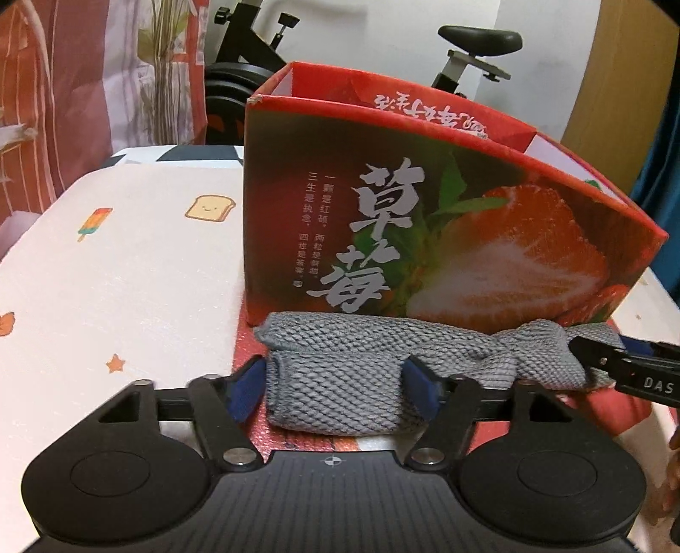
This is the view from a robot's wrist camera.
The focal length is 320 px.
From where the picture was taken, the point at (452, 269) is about 15.9 cm away.
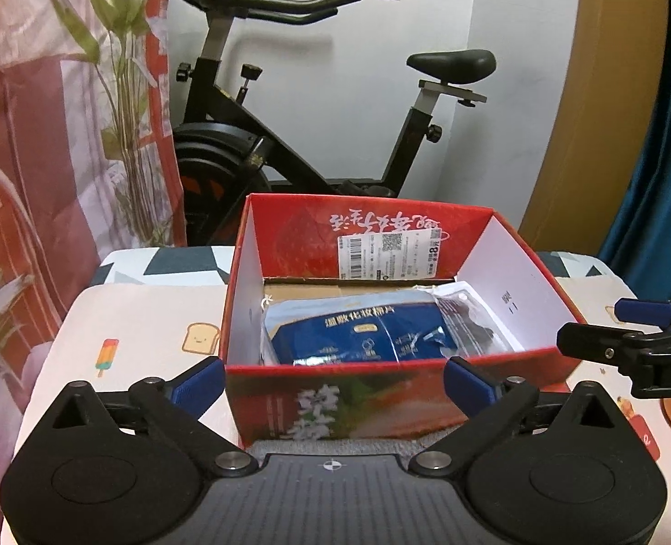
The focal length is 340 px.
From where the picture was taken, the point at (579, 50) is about 48.5 cm away.
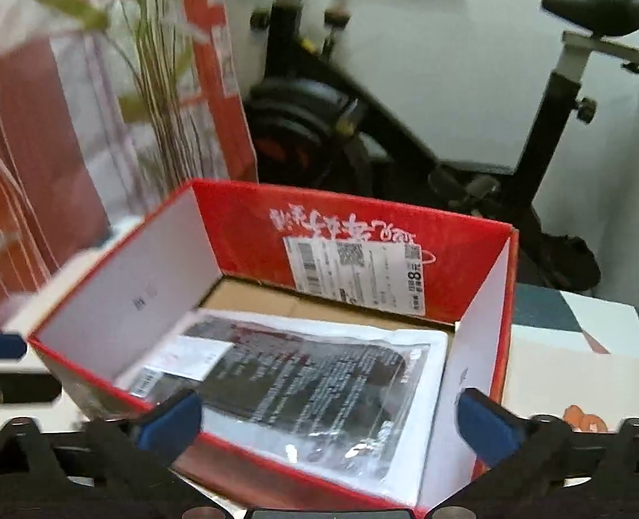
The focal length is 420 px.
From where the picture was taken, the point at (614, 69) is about 80.1 cm away.
